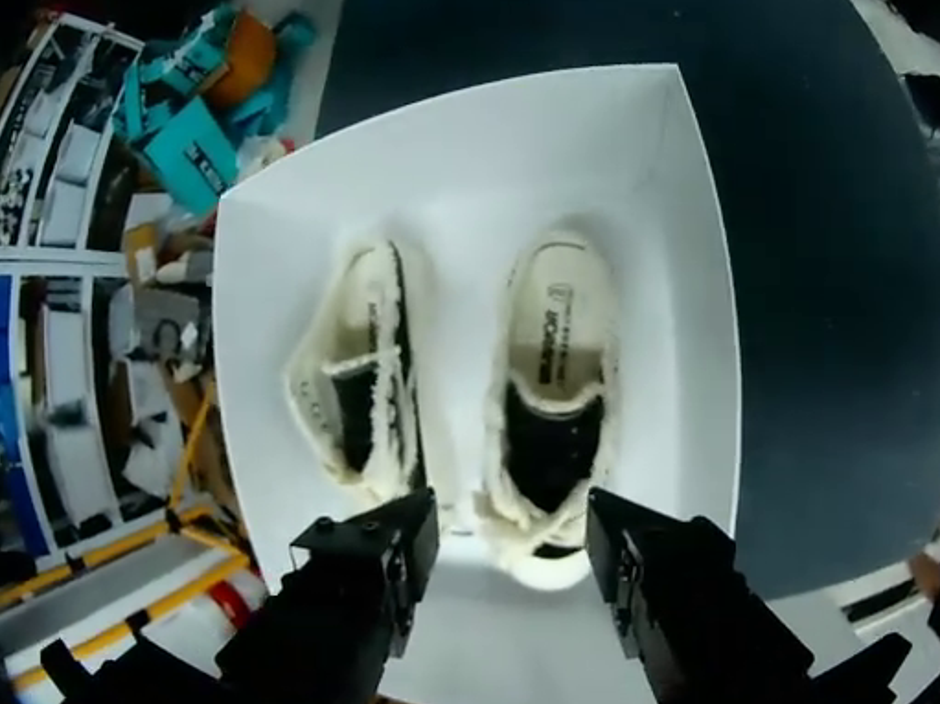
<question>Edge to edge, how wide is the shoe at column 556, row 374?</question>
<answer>Approx. 7.1 centimeters.</answer>
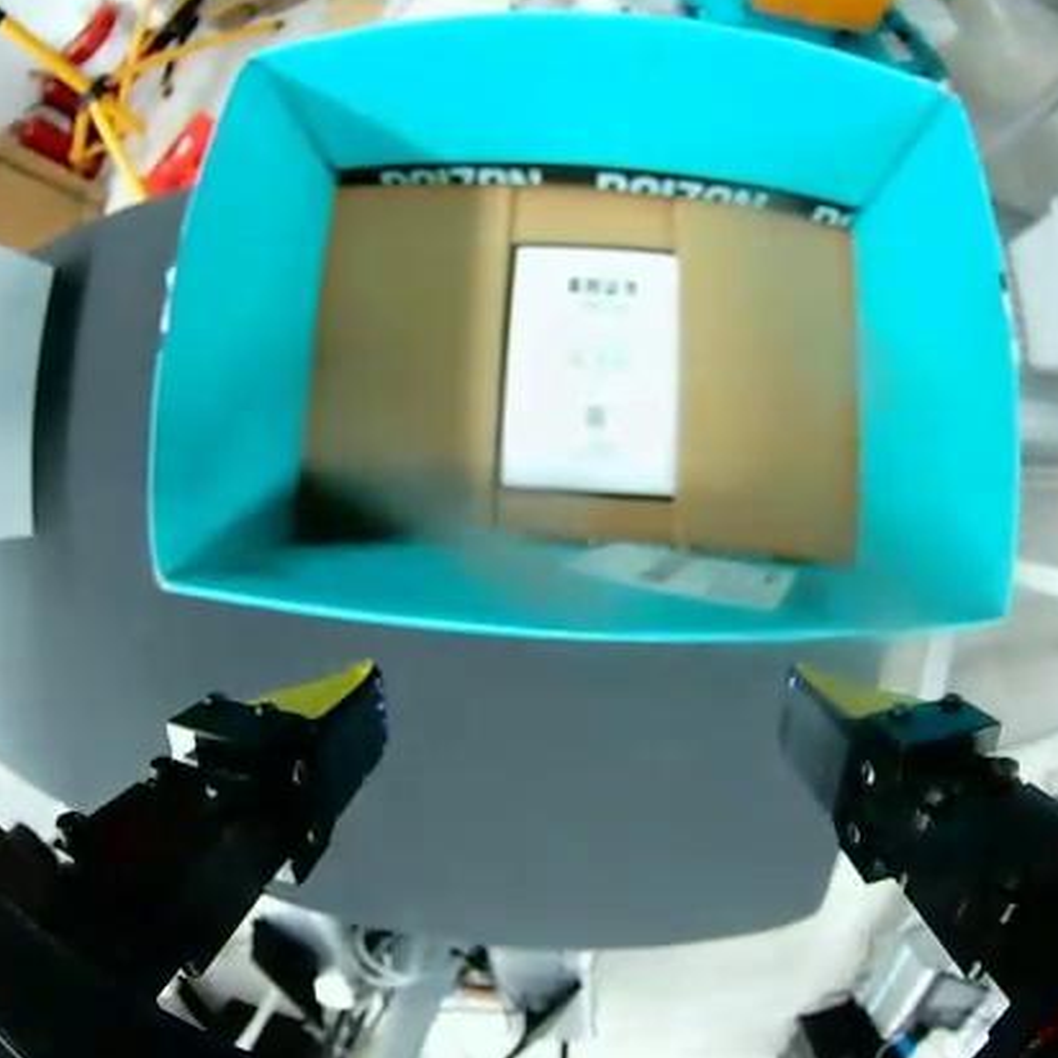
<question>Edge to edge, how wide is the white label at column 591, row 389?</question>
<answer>Approx. 11.0 centimeters.</answer>
